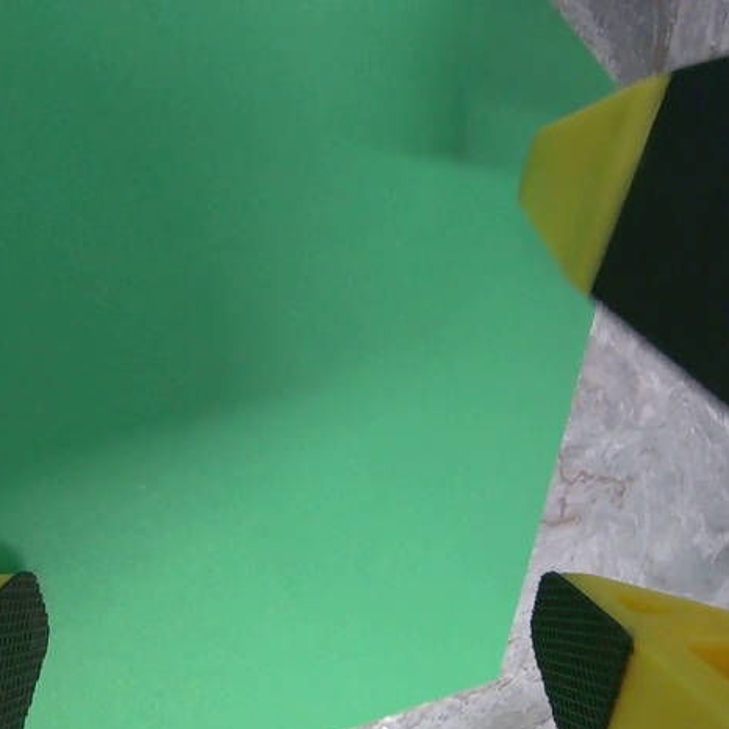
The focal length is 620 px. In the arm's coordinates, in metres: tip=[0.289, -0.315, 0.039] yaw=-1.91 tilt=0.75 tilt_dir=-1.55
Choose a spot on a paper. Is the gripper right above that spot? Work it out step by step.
Paper: at (240, 391)
Spot straight below the gripper: (192, 545)
Error right in the picture ≈ 0.012 m
Error up in the picture ≈ 0.027 m
Picture right, in the arm's axes = (cos(yaw), sin(yaw)) = (cos(-1.91), sin(-1.91)) = (-0.333, -0.943)
Picture up, in the arm's axes = (-sin(yaw), cos(yaw)) = (0.943, -0.333)
Move = error right · picture right + error up · picture up = 0.012 · (-0.333, -0.943) + 0.027 · (0.943, -0.333) = (0.021, -0.020) m
Goal = tip + move = (0.289, -0.315) + (0.021, -0.020) = (0.310, -0.335) m
Length of the move = √(0.021² + (-0.020)²) = 0.029 m
Lined up (within 0.02 m)? 0.029 ≥ 0.02, so no
